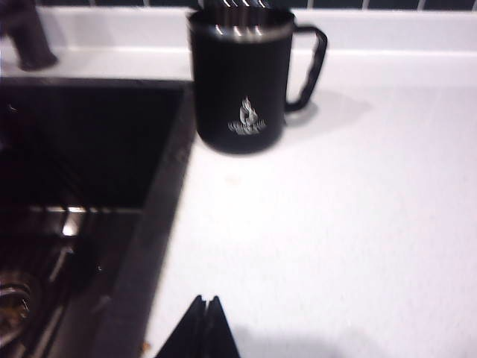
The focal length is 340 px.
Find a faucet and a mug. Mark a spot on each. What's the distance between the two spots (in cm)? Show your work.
Faucet: at (20, 24), depth ~ 40.8 cm
Mug: at (241, 44), depth ~ 24.2 cm
Gap in the image plane ~ 28.2 cm
Depth gap = 40.8 - 24.2 = 16.6 cm
Distance = sqrt(gap in the image plane**2 + depth gap**2) = sqrt(28.2**2 + 16.6**2) = 32.7 cm
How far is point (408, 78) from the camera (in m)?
0.440
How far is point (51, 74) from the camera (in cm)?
44.1
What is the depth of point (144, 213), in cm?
24.4
